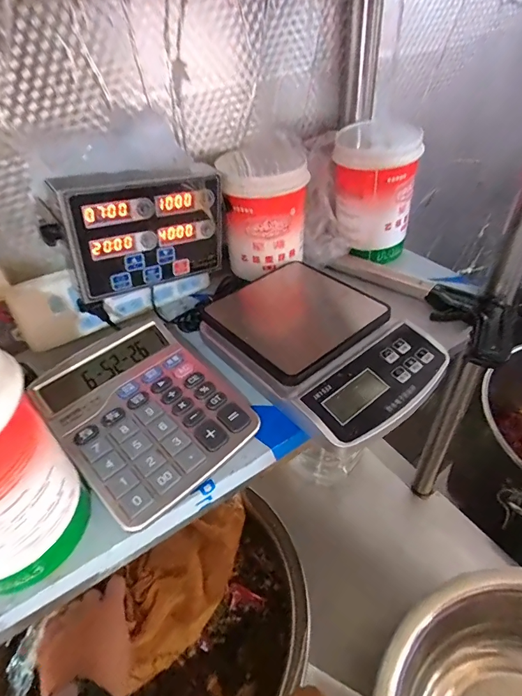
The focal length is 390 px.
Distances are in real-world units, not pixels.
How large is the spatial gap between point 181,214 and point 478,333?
0.34 meters

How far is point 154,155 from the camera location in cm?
38.7

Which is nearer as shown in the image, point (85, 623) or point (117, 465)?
point (117, 465)

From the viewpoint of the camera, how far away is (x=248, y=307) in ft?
1.96

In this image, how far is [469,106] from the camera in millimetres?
693

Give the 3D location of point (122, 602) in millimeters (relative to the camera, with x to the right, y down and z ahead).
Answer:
(-176, 324, 496)

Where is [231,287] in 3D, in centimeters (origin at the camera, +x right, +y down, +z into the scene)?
(-3.8, -8.0, 51.2)

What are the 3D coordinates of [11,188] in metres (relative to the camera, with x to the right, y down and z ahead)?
(-0.245, -0.156, 0.381)

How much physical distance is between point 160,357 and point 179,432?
0.09m

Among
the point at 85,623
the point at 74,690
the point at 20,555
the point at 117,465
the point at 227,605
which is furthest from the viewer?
the point at 227,605

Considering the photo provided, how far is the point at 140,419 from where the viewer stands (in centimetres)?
34.5

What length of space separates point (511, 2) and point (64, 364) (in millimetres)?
807

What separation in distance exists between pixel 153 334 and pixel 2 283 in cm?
15.8

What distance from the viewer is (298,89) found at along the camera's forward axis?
48.8 centimetres

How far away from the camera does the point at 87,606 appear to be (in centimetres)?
45.5

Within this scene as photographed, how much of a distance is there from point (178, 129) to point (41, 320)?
0.26 meters

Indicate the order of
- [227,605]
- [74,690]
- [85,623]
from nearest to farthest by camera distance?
[74,690]
[85,623]
[227,605]

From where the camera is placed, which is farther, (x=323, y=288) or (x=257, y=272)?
(x=323, y=288)

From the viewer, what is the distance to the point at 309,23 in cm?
44.9

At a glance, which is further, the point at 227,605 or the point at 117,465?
the point at 227,605

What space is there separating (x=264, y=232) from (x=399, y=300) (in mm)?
196

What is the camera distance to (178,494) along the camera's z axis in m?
0.30

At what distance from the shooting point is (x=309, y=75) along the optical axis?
48.6 centimetres
